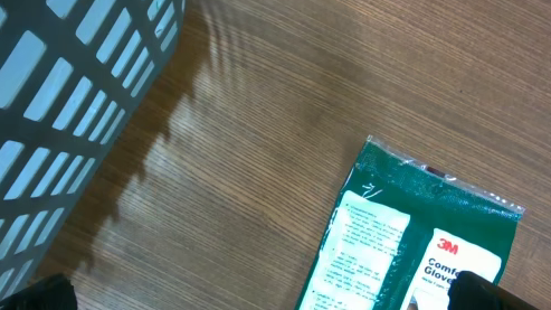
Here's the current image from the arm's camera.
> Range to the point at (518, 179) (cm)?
29.6
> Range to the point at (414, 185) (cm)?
28.1
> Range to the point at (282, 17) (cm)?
30.3
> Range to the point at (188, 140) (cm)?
28.3
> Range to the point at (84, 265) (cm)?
26.5
